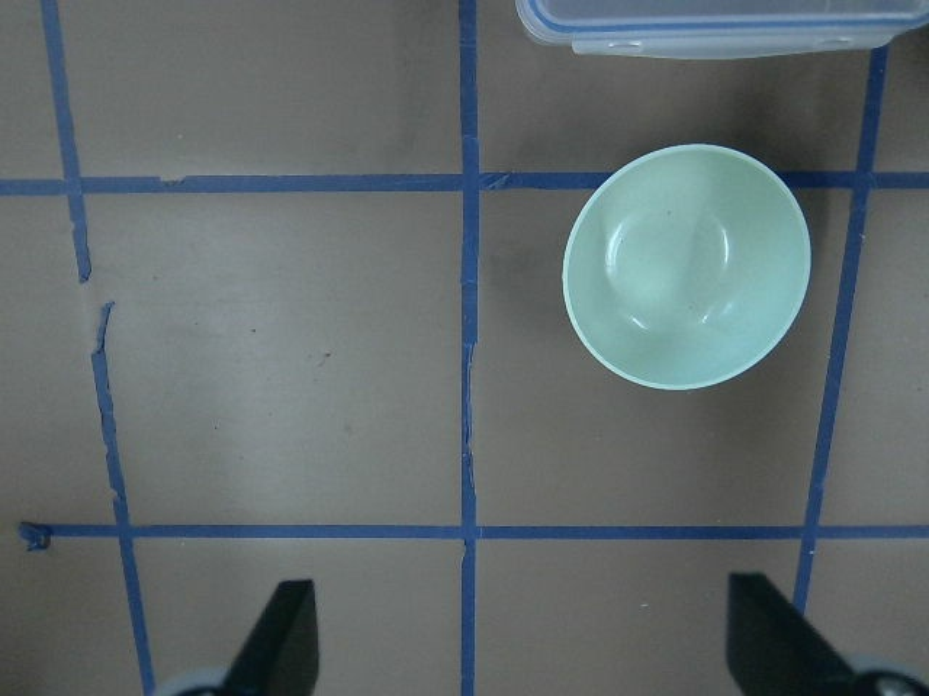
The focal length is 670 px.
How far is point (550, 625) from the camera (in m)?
0.494
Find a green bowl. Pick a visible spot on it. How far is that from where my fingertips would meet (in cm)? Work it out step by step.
Where the fingertips would meet: pixel (517, 592), depth ~ 16.0 cm
Green bowl: pixel (685, 276), depth ~ 41.8 cm
Forward = object depth - fingertip depth = 41.8 - 16.0 = 25.8 cm
Right of the fingertips ~ 12.4 cm
Down from the fingertips ~ -10.4 cm
Total distance = sqrt(forward**2 + right**2 + down**2) = sqrt(25.8**2 + 12.4**2 + (-10.4)**2) = 30.5 cm
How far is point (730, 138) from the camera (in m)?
0.402
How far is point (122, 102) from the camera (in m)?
0.402
